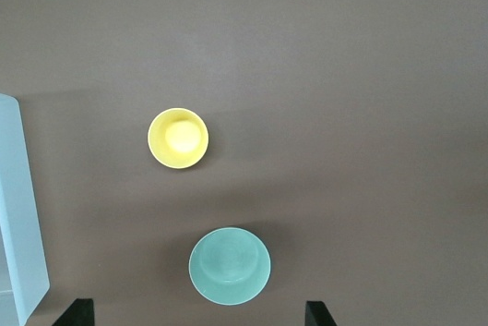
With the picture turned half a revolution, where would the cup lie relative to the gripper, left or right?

right

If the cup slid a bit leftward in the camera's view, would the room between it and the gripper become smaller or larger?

larger

